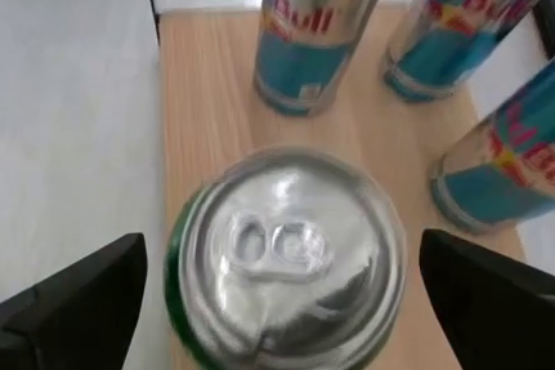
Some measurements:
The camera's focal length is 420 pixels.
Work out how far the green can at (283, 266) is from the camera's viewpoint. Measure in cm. The photo places the green can at (283, 266) at a depth of 9 cm.
